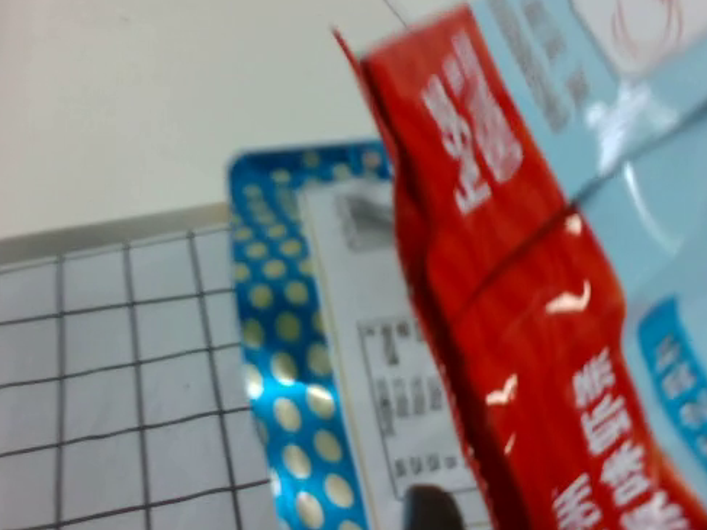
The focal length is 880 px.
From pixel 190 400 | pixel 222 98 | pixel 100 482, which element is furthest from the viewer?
pixel 222 98

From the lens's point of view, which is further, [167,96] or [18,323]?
[167,96]

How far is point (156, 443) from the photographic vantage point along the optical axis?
0.42m

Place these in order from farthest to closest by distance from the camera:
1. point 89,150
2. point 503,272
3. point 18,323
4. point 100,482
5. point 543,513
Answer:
1. point 89,150
2. point 18,323
3. point 100,482
4. point 503,272
5. point 543,513

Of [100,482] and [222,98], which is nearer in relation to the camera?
[100,482]

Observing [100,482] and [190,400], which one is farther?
[190,400]

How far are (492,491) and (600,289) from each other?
38 millimetres

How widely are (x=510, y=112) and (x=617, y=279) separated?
0.05 meters

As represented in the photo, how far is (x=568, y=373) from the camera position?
0.14 m

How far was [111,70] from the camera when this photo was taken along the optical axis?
0.67 m

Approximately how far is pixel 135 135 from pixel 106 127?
2.5 cm

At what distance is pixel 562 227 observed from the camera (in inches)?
6.28

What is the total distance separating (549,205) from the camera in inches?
6.43

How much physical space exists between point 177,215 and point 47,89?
182 mm

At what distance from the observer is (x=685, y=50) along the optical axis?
164 millimetres

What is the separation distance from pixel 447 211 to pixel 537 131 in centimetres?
2.3

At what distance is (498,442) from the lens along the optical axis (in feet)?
0.49

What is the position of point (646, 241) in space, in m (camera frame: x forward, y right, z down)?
(0.148, 0.048, -0.004)

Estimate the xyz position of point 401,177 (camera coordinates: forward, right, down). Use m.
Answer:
(0.191, 0.010, -0.019)

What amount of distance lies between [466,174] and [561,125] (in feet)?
0.07

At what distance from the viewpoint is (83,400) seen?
44.0cm

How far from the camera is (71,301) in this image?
1.637 feet

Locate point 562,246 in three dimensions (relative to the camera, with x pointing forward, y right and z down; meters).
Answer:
(0.158, 0.037, -0.003)
